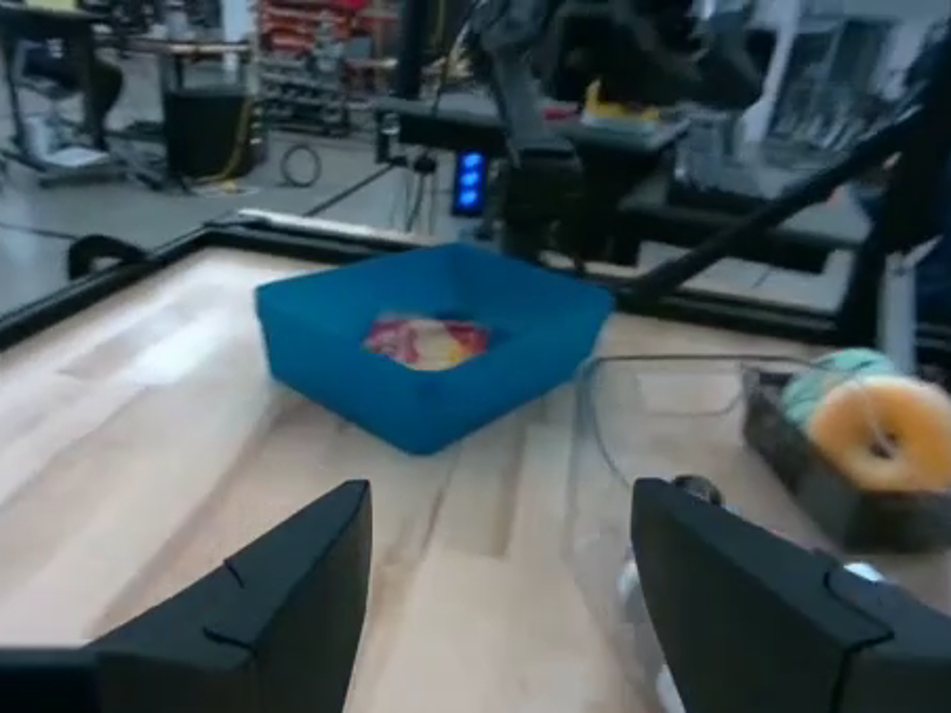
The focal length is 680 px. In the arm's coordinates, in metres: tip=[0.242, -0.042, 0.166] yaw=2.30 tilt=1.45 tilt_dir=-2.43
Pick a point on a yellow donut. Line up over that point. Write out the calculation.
Yellow donut: at (886, 430)
Where the gripper would land: below the image
Offset right in the image ≈ 0.255 m
Offset up in the image ≈ 0.248 m
Image right, in the arm's axes = (cos(yaw), sin(yaw)) = (cos(2.30), sin(2.30)) = (-0.666, 0.746)
Image up, in the arm's axes = (-sin(yaw), cos(yaw)) = (-0.746, -0.666)
Move = offset right × image right + offset up × image up = 0.255 × (-0.666, 0.746) + 0.248 × (-0.746, -0.666) = (-0.355, 0.025) m
Target = tip + move = (0.242, -0.042) + (-0.355, 0.025) = (-0.113, -0.017) m
Length of the move = √((-0.355)² + 0.025²) = 0.356 m
Lined up to begin with (within 0.02 m)? 0.356 ≥ 0.02, so no
